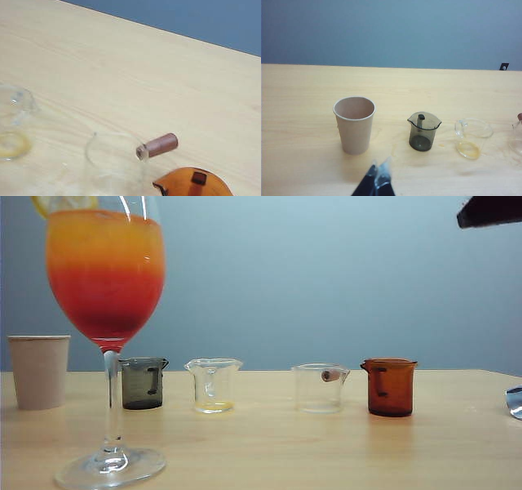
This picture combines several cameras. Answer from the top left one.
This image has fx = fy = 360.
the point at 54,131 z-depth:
43 centimeters.
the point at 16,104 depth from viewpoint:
41 centimeters.
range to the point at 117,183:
37 centimeters.
